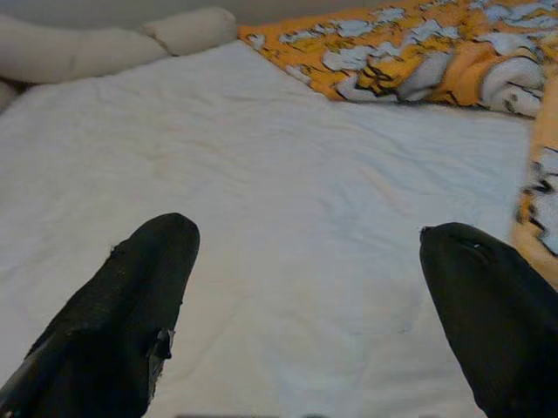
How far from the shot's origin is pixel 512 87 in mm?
545

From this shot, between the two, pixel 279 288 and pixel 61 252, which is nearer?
pixel 279 288

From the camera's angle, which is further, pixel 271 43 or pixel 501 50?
pixel 271 43

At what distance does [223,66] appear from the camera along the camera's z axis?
943 mm

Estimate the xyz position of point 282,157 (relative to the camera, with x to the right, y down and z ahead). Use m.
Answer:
(0.002, -0.086, 0.556)

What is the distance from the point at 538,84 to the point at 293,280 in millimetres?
499

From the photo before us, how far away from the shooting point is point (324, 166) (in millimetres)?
518

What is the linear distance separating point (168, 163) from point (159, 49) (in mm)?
677

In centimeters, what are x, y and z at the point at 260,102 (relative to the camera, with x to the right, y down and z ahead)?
(-4.2, -22.7, 73.2)

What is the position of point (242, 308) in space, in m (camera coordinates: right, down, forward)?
(-0.037, 0.094, 0.347)

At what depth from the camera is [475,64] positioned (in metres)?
0.57

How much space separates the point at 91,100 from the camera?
2.869 feet

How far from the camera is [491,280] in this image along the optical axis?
72 millimetres

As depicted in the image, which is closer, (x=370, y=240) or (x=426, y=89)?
(x=370, y=240)

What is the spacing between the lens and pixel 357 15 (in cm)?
118.2

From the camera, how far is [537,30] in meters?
0.83

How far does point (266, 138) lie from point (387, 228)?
0.29m

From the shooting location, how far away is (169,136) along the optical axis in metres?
0.67

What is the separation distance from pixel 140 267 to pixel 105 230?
445 mm

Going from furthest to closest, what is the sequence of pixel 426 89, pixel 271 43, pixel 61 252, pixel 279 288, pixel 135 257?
pixel 271 43
pixel 426 89
pixel 61 252
pixel 279 288
pixel 135 257

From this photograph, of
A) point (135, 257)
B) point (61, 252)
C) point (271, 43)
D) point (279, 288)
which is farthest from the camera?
point (271, 43)

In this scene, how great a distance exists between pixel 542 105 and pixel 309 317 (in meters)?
0.48

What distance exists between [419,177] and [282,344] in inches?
11.41
